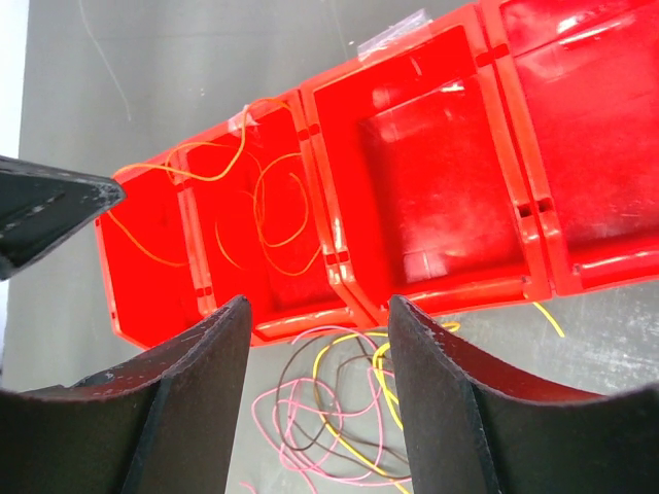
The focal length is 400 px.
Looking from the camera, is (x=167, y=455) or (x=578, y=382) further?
(x=578, y=382)

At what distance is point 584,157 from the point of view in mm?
271

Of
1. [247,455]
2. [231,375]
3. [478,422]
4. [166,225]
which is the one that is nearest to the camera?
[478,422]

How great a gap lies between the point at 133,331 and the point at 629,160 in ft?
1.385

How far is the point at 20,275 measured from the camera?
585 millimetres

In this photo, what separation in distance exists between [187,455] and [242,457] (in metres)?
0.377

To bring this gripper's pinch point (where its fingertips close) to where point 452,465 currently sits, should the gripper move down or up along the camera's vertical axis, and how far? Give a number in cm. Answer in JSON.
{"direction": "down", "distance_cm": 2.1}

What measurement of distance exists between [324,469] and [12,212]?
31.7cm

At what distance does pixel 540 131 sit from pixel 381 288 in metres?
0.158

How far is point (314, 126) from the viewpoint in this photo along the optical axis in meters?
0.274

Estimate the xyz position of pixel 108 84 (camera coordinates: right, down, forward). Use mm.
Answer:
(-269, -201, 486)

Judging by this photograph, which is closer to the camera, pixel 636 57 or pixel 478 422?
pixel 478 422

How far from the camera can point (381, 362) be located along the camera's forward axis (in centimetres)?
33.1

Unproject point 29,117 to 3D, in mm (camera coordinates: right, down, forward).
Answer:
(-424, -187, 563)

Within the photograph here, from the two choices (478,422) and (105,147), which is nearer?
(478,422)

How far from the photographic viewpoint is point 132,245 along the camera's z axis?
40.3cm

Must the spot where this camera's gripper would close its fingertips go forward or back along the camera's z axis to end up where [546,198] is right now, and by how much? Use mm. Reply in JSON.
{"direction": "forward", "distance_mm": 63}

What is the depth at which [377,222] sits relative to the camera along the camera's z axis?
0.326m

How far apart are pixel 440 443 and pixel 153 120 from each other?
46.8 cm

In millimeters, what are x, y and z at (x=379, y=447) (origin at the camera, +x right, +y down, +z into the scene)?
(43, 168, 343)

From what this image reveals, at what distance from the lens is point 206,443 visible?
9.2 cm

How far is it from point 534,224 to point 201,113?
34.5cm

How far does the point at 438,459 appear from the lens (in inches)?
3.37

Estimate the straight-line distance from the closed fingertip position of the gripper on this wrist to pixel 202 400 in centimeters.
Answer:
6.7

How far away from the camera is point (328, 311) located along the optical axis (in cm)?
31.3

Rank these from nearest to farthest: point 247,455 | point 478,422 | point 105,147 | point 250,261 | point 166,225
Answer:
point 478,422
point 250,261
point 247,455
point 166,225
point 105,147

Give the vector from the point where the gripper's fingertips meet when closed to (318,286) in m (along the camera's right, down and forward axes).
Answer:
(-0.006, 0.012, 0.214)
